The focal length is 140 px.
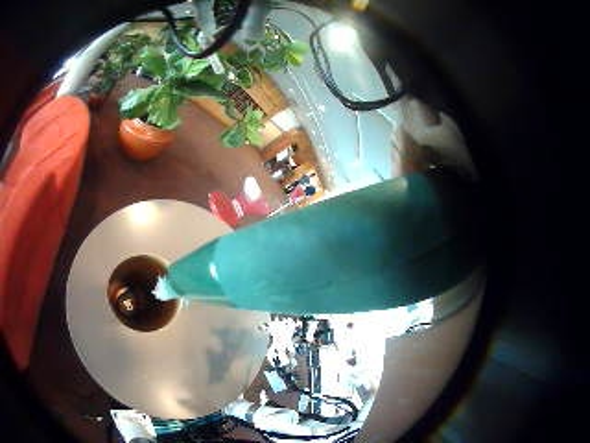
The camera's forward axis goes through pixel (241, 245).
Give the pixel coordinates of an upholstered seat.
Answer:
(37, 185)

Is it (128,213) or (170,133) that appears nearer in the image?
(128,213)

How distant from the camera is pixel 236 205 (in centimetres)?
165.9

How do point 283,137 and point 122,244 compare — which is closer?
point 122,244

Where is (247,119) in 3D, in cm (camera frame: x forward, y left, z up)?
(135.7, -9.7, 160.8)

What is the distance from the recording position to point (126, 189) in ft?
3.593

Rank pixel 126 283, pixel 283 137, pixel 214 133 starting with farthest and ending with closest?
pixel 283 137
pixel 214 133
pixel 126 283

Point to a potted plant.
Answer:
[166, 93]

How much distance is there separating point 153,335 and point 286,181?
7729 millimetres

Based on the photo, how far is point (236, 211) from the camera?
1.648 metres

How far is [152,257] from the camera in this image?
177 millimetres

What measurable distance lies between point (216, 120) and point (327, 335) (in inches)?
290.01

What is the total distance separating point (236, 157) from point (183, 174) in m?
2.931

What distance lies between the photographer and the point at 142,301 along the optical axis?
307mm

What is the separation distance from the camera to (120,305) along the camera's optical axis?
25.5cm

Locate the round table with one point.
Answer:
(129,370)

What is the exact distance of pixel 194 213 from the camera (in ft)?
2.089

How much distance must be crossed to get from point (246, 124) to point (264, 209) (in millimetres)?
1186

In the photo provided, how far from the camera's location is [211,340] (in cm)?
44.4

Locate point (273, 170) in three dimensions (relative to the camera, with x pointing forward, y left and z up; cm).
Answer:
(659.9, -175.3, 392.9)

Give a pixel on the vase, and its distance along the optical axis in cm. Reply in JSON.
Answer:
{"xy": [137, 292], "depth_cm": 31.3}
